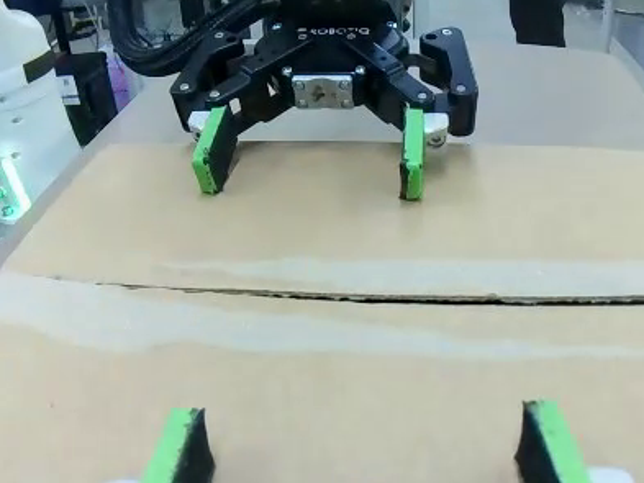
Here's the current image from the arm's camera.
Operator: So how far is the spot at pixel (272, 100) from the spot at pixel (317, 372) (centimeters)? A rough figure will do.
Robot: 18 centimeters
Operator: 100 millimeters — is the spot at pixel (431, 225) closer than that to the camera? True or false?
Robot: false
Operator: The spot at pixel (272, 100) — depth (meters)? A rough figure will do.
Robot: 0.31 meters
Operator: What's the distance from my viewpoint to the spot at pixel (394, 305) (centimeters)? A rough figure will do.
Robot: 19 centimeters
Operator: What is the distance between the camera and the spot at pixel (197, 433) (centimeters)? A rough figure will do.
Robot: 13 centimeters
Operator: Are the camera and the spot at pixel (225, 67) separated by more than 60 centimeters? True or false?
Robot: false
